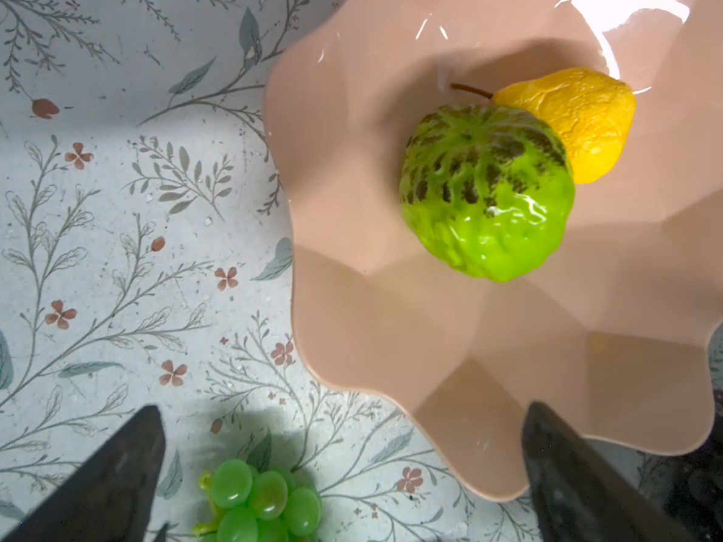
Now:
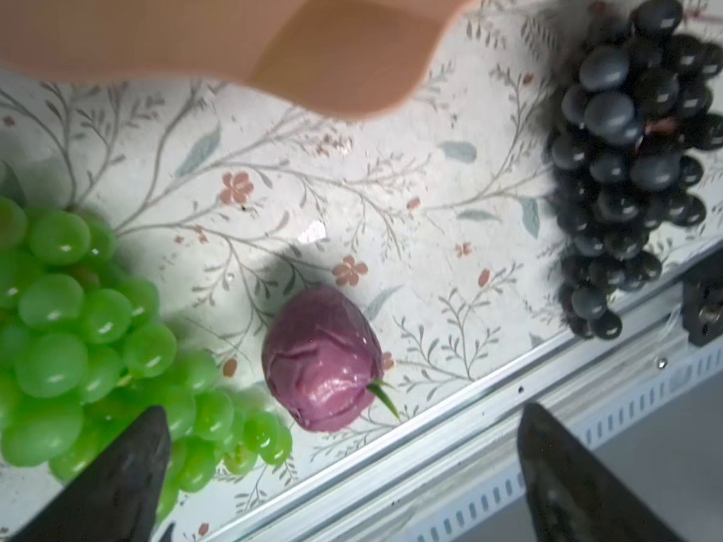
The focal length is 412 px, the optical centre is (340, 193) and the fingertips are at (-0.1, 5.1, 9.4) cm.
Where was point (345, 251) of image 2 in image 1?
out of view
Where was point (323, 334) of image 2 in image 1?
out of view
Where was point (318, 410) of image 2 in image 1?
out of view
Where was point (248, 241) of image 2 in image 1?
[406, 525]
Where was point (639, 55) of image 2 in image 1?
out of view
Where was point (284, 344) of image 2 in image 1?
out of view
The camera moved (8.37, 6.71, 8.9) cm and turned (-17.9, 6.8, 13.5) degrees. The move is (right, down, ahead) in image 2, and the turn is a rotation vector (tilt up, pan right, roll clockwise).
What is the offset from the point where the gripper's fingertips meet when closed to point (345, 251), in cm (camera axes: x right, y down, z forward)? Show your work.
Same point in image 1: out of view, so can't triangulate
Estimated depth ≈ 21.6 cm
Right of the camera ≈ 0.2 cm
Down from the camera ≈ 2.8 cm
Offset = (right, down, depth) - fingertips = (0.2, 2.8, 21.6) - (-0.1, 5.1, 9.4) = (0.3, -2.3, 12.2) cm
Between the fingers? no
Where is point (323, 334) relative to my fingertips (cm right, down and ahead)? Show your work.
Same point in image 1: out of view, so can't triangulate
Estimated depth ≈ 17.6 cm
Right of the camera ≈ -0.7 cm
Down from the camera ≈ 5.6 cm
Offset = (right, down, depth) - fingertips = (-0.7, 5.6, 17.6) - (-0.1, 5.1, 9.4) = (-0.6, 0.5, 8.2) cm
Between the fingers? no
